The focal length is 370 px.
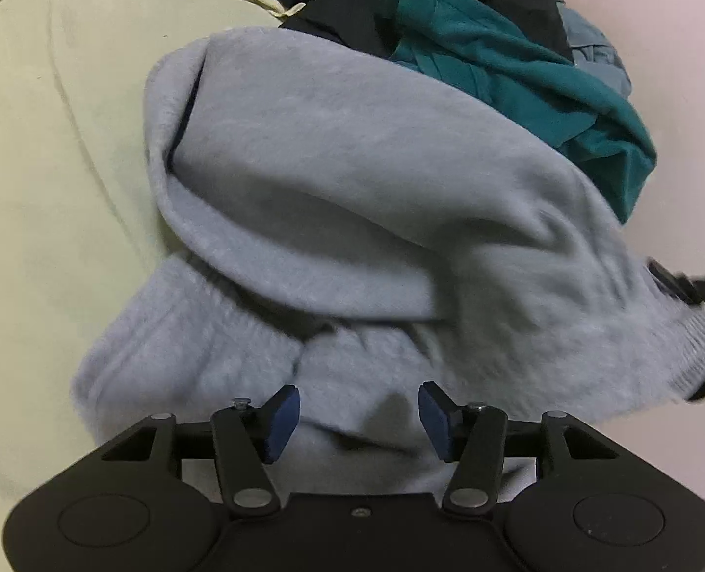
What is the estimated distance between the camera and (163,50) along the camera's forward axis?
0.25 meters

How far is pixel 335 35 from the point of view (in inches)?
13.40

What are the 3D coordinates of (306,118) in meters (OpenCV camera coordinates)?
(-0.021, -0.076, 0.154)

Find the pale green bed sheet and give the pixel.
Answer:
[48,165]

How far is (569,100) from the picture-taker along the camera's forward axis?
14.67 inches

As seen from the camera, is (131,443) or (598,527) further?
(131,443)

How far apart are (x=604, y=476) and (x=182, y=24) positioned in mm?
433

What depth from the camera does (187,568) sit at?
38mm

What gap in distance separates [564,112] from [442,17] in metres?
0.20

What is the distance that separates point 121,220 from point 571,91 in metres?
0.49

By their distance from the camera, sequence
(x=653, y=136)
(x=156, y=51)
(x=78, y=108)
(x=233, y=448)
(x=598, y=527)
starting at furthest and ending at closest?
(x=653, y=136)
(x=156, y=51)
(x=78, y=108)
(x=233, y=448)
(x=598, y=527)

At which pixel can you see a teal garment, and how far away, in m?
(538, 83), 0.362 m

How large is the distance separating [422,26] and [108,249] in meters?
0.37

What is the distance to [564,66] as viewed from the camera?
353mm

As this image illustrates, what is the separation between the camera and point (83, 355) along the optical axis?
158mm

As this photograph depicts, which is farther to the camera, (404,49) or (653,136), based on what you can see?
(653,136)

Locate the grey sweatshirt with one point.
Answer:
(367, 190)

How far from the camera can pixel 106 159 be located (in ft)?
0.57

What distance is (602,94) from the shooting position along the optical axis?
0.35 m

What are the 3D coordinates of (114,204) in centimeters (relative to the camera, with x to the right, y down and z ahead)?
(-14.1, -5.1, 18.0)
